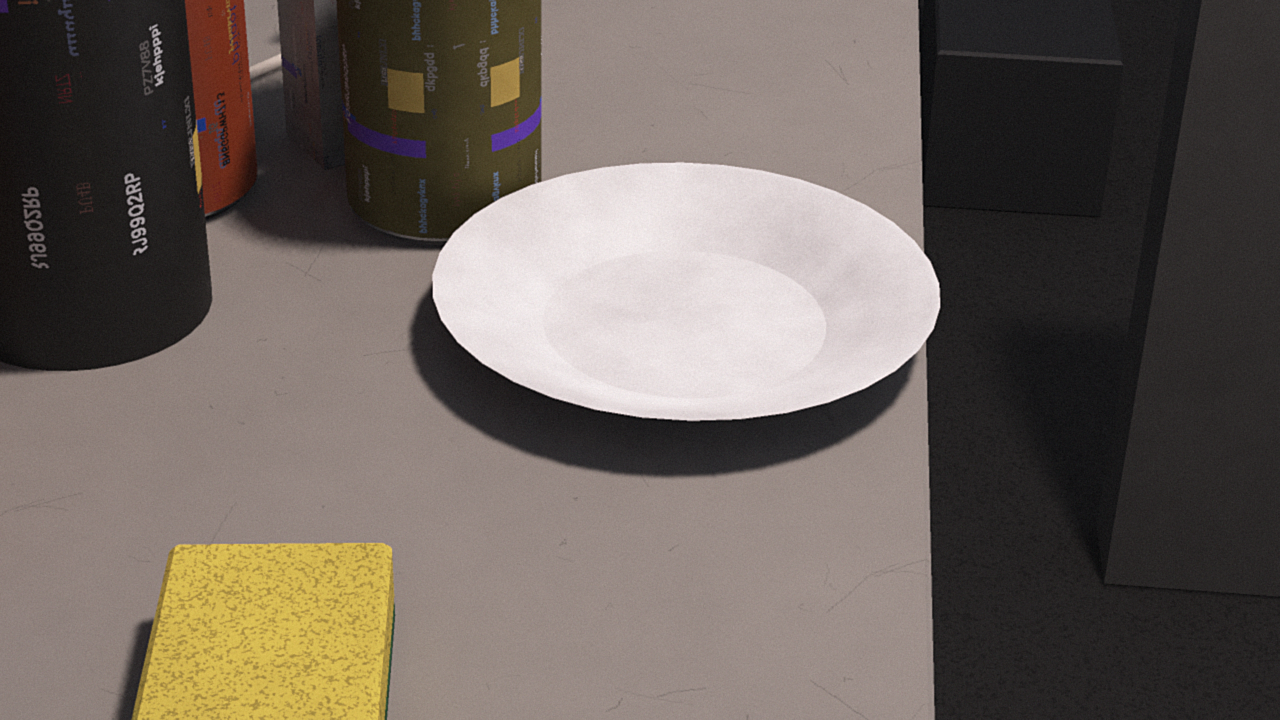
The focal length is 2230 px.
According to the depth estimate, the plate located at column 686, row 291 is 31.2 inches from the camera.
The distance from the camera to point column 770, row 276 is 31.7 inches.
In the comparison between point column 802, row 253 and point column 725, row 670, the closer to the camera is point column 725, row 670.
